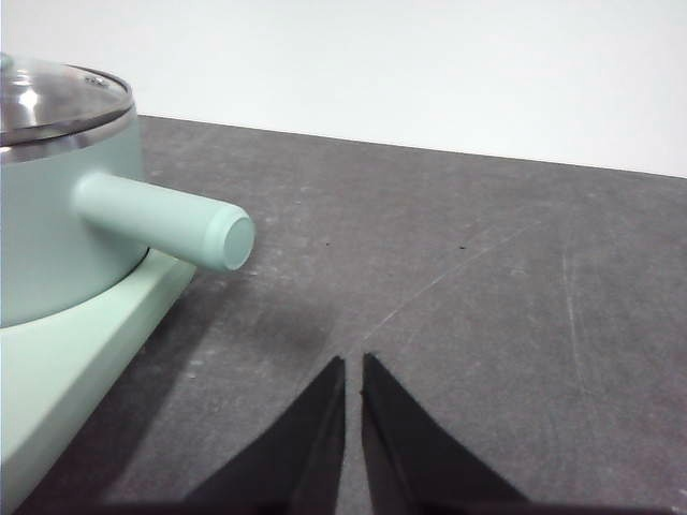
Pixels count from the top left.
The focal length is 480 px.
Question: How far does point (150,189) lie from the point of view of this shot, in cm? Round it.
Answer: That's 23 cm.

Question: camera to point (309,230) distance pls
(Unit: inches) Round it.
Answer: Close to 18 in.

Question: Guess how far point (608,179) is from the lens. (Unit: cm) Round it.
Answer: About 67 cm from the camera.

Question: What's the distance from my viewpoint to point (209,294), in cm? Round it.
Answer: About 36 cm from the camera.

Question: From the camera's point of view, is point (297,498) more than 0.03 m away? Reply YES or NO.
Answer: YES

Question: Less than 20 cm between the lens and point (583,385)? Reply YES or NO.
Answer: NO

